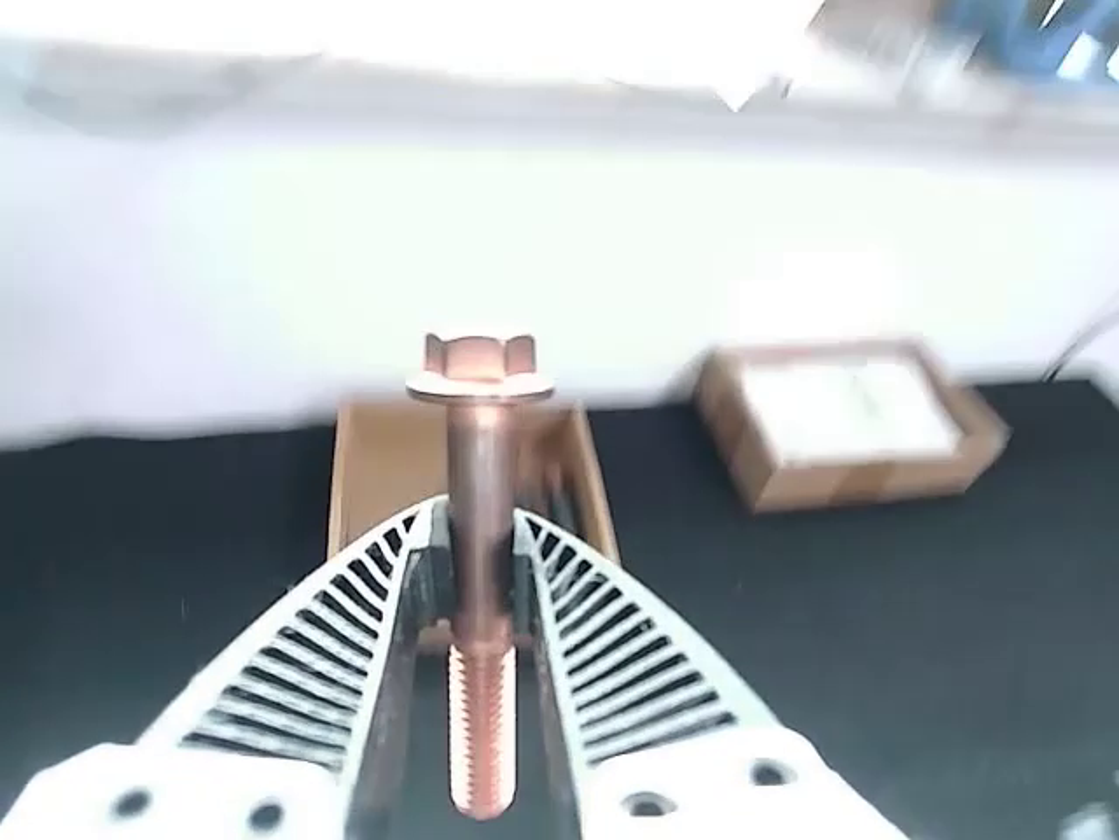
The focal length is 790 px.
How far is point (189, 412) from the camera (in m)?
0.530
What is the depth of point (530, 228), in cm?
48.7
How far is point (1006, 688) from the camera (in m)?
0.515
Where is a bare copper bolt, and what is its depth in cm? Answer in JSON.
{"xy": [483, 464], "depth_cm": 12.4}
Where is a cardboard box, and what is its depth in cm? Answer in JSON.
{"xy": [771, 485], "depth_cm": 57.5}
